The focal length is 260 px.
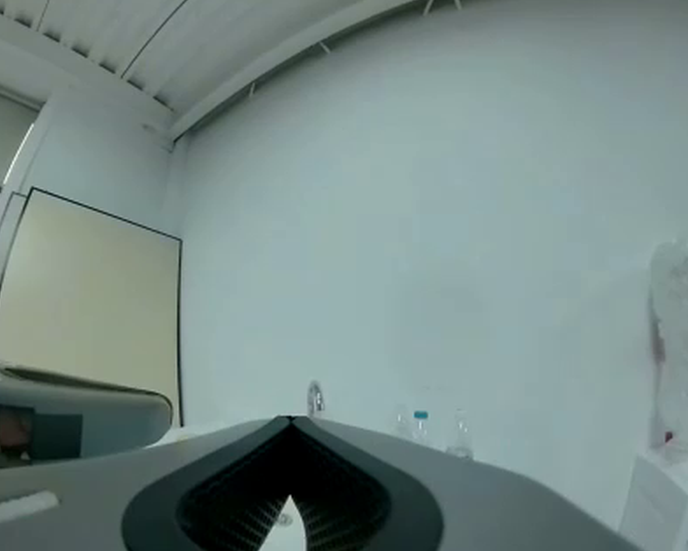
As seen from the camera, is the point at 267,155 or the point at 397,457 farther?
the point at 267,155

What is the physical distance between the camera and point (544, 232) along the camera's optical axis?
2.217 ft

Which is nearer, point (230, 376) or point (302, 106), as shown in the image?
point (230, 376)

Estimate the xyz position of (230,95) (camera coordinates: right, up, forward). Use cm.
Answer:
(-73.6, 126.5, 154.5)

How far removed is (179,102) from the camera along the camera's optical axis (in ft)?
5.566

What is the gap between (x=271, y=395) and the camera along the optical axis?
916 millimetres

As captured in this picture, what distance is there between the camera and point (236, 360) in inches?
40.83

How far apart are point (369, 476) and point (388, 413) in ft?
2.510

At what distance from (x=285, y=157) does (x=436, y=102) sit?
70.9cm

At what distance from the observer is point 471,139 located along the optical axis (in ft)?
2.736

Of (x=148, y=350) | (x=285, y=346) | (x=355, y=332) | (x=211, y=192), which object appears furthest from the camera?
(x=211, y=192)

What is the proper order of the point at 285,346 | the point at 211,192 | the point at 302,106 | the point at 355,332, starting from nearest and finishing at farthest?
1. the point at 355,332
2. the point at 285,346
3. the point at 302,106
4. the point at 211,192

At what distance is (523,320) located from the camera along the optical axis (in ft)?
2.132

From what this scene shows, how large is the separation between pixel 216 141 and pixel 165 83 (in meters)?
0.714

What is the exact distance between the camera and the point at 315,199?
1.064 meters

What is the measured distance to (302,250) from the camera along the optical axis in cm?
102.5

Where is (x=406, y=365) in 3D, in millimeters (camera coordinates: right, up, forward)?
(186, -261, 750)

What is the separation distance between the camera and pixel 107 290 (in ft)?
3.286

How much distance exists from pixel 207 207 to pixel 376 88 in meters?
1.102

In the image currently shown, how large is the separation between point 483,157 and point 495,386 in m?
0.692

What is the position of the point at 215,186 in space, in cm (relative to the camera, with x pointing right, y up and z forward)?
(-75.9, 54.8, 144.1)

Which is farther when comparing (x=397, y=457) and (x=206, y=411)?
(x=206, y=411)

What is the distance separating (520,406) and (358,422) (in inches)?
18.13
